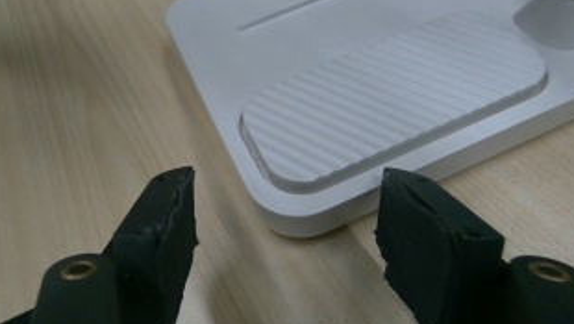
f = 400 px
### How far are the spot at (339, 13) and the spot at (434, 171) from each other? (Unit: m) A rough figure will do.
Straight line: 0.08 m.

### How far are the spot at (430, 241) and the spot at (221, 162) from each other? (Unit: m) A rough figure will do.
Straight line: 0.08 m.

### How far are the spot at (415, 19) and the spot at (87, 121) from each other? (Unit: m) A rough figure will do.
Straight line: 0.13 m.

